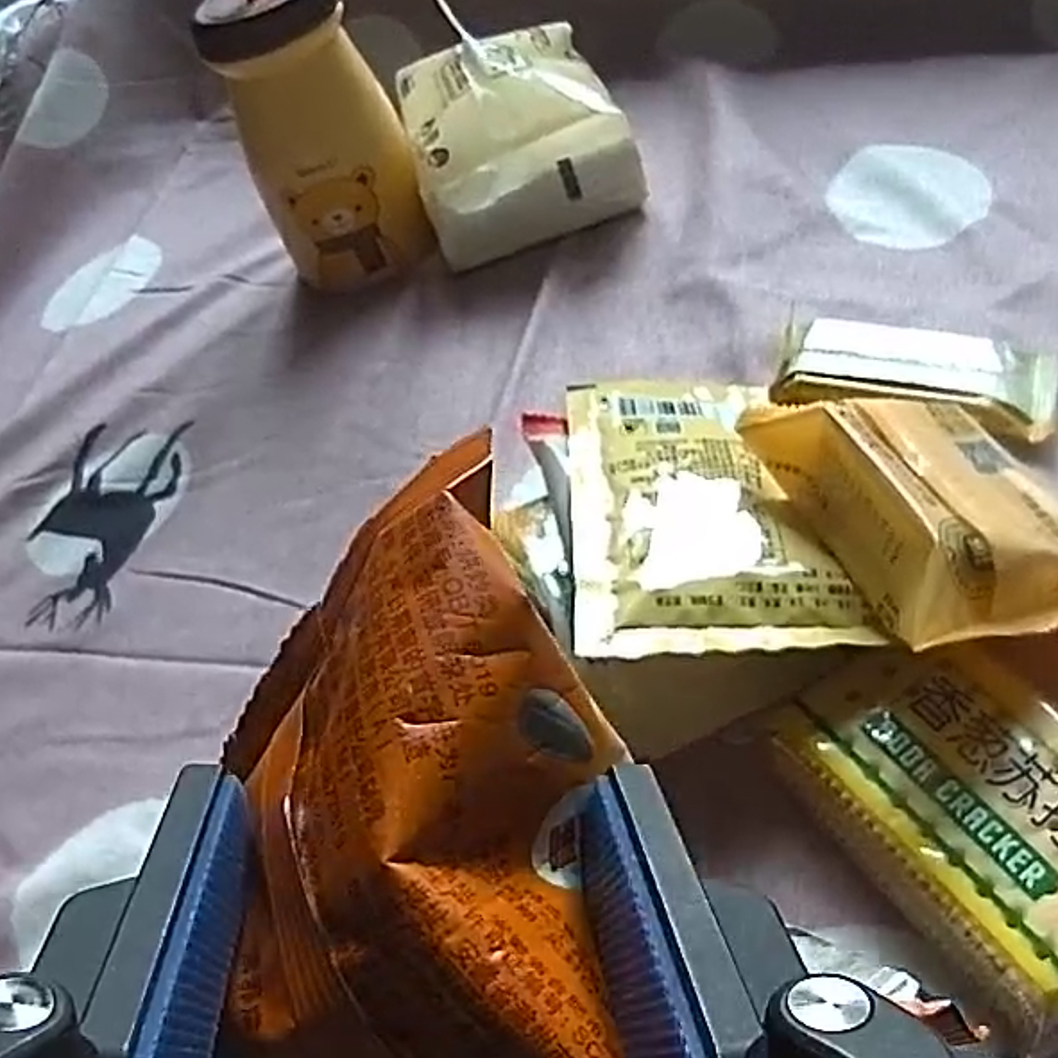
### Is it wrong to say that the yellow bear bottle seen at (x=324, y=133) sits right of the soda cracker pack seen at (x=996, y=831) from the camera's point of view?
yes

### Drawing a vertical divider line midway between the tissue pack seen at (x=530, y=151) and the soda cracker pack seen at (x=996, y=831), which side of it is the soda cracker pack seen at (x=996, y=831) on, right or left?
right

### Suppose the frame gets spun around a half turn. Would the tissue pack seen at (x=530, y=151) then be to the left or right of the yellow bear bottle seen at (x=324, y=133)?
left

